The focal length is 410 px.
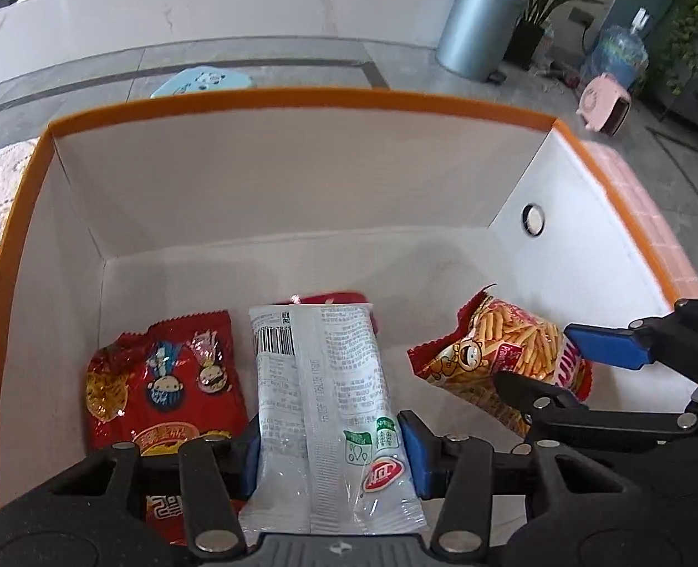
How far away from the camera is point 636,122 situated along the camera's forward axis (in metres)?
1.699

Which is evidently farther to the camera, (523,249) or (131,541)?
(523,249)

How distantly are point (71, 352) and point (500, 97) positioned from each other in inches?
61.43

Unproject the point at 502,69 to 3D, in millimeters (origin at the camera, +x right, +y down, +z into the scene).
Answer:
(652, -931, 1523)

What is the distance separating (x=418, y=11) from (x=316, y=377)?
162.1 centimetres

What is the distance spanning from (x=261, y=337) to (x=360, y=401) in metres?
0.043

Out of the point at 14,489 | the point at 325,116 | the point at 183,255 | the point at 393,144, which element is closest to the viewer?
the point at 14,489

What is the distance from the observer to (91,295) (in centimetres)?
20.8

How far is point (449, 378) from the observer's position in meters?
0.192

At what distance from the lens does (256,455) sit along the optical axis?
0.362 ft

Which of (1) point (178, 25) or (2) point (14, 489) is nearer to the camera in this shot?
(2) point (14, 489)

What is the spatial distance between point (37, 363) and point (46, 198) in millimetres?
76

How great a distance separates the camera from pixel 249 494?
9.6cm

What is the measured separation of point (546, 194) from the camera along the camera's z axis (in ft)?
0.839

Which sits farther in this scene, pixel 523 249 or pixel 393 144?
pixel 523 249

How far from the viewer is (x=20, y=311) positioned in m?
0.120

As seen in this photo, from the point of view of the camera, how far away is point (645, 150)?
1524mm

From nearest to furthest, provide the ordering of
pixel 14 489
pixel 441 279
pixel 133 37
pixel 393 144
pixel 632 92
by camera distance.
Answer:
pixel 14 489 < pixel 393 144 < pixel 441 279 < pixel 133 37 < pixel 632 92

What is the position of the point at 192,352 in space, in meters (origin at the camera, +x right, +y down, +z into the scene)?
(-0.078, 0.034, 0.195)

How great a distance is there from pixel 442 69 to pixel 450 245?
4.509ft

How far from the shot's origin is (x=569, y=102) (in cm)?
153.4

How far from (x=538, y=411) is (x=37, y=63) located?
5.701ft

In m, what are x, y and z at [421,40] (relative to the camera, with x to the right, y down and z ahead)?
(0.287, -0.978, 1.432)
